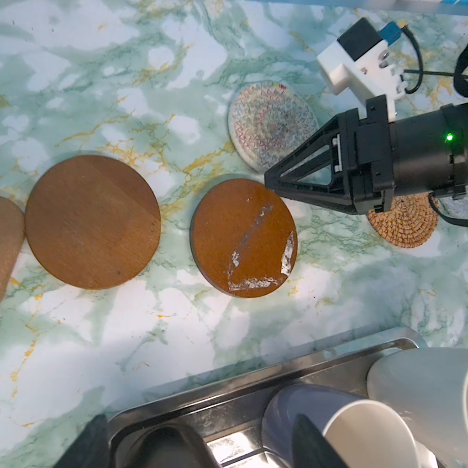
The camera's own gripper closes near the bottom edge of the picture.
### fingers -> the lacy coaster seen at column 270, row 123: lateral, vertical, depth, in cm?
8 centimetres to the right, 6 centimetres up, 29 centimetres forward

